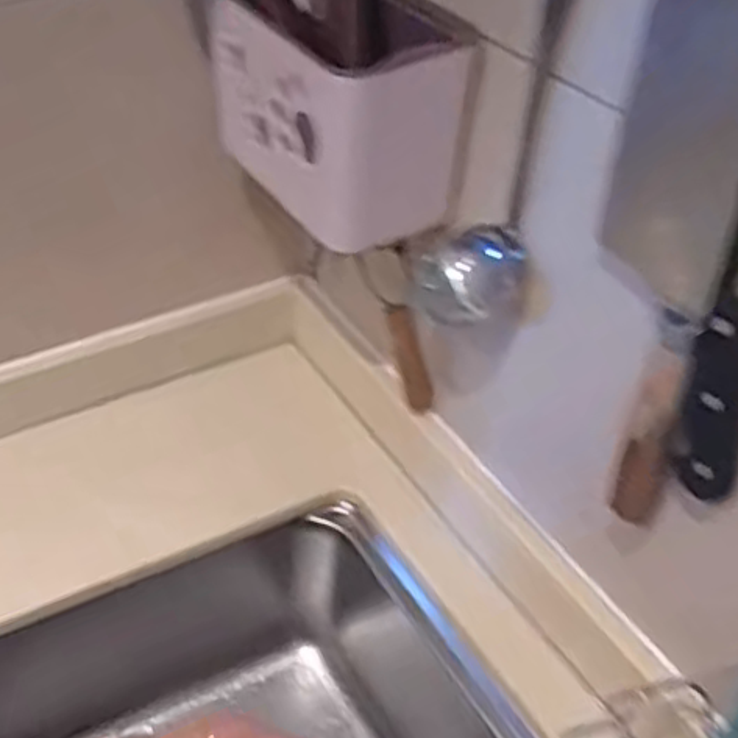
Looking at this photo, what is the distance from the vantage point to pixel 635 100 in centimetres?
46.5

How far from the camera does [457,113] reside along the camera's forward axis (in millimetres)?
556

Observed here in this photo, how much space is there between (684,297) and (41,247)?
1.880 feet

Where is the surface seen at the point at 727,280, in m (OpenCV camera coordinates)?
(0.160, -0.039, 0.443)

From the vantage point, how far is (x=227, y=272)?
2.926ft

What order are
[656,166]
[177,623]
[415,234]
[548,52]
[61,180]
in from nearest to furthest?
[656,166] < [548,52] < [415,234] < [61,180] < [177,623]

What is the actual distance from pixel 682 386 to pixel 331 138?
0.797 ft

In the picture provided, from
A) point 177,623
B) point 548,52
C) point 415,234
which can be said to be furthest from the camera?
point 177,623

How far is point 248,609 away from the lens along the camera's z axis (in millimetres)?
838

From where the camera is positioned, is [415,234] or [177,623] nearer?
[415,234]

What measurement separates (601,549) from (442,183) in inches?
10.13

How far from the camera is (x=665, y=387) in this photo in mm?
481

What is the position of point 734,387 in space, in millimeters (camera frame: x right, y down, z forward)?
(172, 11, 463)

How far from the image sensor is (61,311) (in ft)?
2.79

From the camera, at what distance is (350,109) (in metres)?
0.52

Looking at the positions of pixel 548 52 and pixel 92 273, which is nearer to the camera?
pixel 548 52

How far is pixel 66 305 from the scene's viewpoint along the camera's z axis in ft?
2.78

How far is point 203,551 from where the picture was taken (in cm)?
68.2

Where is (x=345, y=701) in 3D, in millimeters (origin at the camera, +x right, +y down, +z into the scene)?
(-24, 305, 803)

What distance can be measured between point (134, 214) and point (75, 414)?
197 millimetres

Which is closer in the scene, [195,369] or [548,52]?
[548,52]

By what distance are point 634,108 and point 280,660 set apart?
57.4 cm

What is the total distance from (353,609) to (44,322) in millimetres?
411
